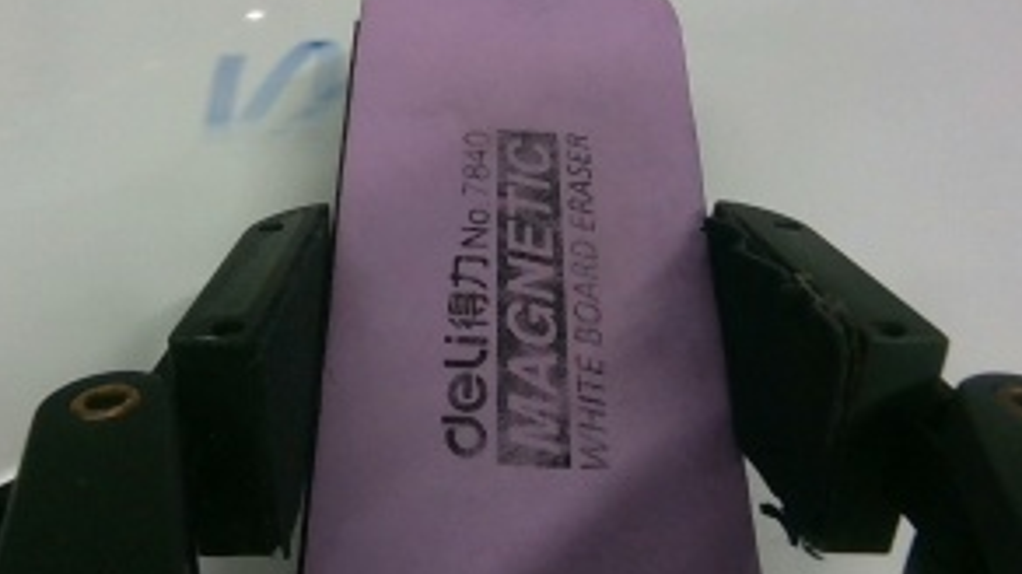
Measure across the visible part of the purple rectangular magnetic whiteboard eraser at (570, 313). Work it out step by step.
Physical span ≈ 4.4 cm
Endpoints: (334, 313), (715, 313)
Span in pixels = 715 − 334 = 381 px
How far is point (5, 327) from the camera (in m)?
0.12
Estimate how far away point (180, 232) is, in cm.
13.2
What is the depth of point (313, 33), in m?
0.15
